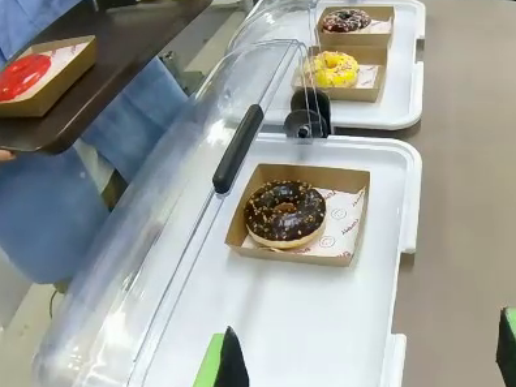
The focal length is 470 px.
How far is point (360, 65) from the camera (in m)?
0.82
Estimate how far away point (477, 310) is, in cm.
48.4
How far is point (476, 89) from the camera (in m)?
0.80
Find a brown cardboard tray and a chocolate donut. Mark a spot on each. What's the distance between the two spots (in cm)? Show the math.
Brown cardboard tray: at (347, 180), depth ≈ 58.3 cm
Chocolate donut: at (286, 209), depth ≈ 54.5 cm
Difference in the image plane ≈ 8.1 cm
Depth difference = 58.3 - 54.5 = 3.8 cm
Distance = √(difference in the image plane² + depth difference²) = √(8.1² + 3.8²) = 8.9 cm
